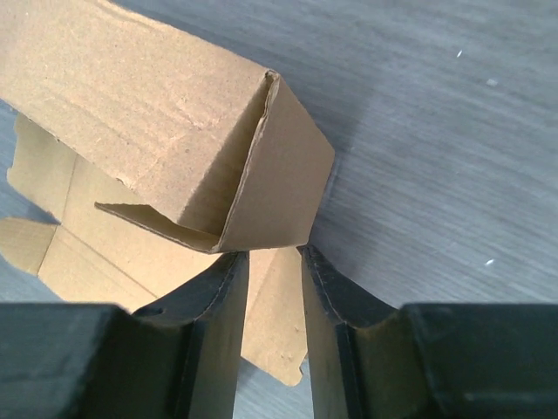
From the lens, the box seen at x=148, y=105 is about one hundred seven millimetres away.
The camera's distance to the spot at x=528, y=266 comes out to one hundred sixty-nine millimetres.
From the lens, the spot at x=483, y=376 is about thirty-one millimetres away.
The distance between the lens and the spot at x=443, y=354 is thirty-two millimetres.
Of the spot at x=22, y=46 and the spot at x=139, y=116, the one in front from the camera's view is the spot at x=139, y=116.
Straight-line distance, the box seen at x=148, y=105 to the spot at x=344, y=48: one hundred twenty-eight millimetres.
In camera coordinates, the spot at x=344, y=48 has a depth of one hundred ninety-one millimetres.
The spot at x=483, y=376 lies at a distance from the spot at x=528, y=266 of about one hundred seventy-five millimetres.
